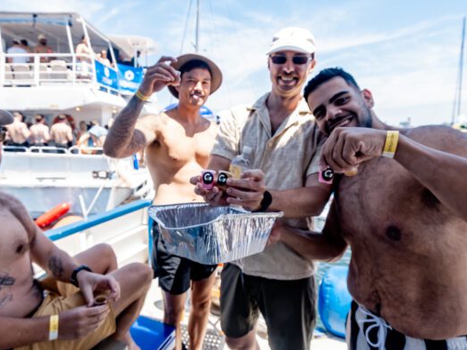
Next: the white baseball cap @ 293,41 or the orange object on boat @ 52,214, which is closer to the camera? the white baseball cap
